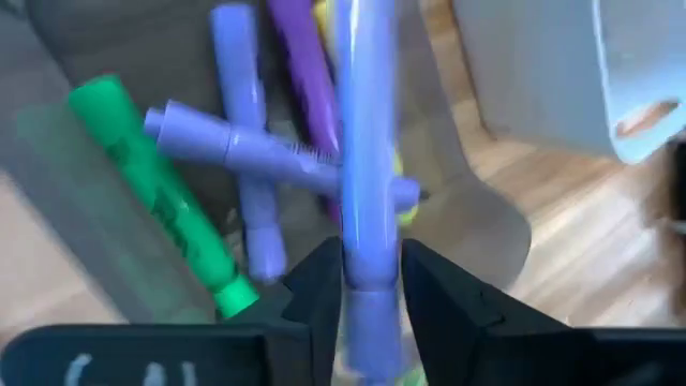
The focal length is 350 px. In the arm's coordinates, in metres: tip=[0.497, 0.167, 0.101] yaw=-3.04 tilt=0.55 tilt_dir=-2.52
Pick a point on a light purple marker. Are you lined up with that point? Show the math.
Light purple marker: pixel (364, 161)
Spot straight below the gripper: (295, 223)
Error right in the image ≈ -0.010 m (as if seen from straight overhead; perspective puts the point's pixel right of the landing spot)
Error up in the image ≈ 0.029 m
Image right, in the arm's axes = (cos(yaw), sin(yaw)) = (cos(-3.04), sin(-3.04)) = (-0.995, -0.101)
Image up, in the arm's axes = (-sin(yaw), cos(yaw)) = (0.101, -0.995)
Move = error right × image right + error up × image up = -0.010 × (-0.995, -0.101) + 0.029 × (0.101, -0.995) = (0.013, -0.028) m
Target = tip + move = (0.497, 0.167) + (0.013, -0.028) = (0.510, 0.139) m
Length of the move = √(0.013² + (-0.028)²) = 0.031 m
Lined up (within 0.02 m)? 0.031 ≥ 0.02, so no
